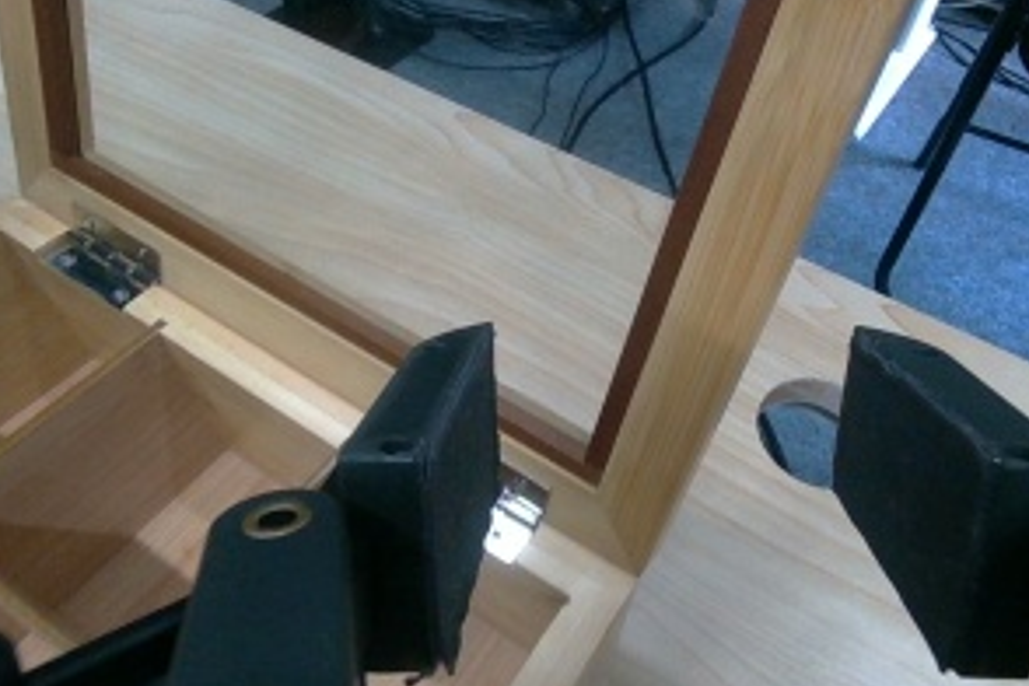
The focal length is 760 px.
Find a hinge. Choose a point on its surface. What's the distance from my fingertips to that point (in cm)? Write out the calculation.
Where the fingertips would meet: at (654, 397), depth ≈ 11.2 cm
Hinge: at (103, 257), depth ≈ 22.7 cm
Forward = object depth − fingertip depth = 22.7 − 11.2 = 11.5 cm
Right of the fingertips ≈ -15.6 cm
Down from the fingertips ≈ -3.5 cm
Total distance = √(forward² + right² + down²) = √(11.5² + (-15.6)² + (-3.5)²) = 19.7 cm
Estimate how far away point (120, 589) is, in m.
0.232
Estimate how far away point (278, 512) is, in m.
0.069
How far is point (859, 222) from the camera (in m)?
1.275
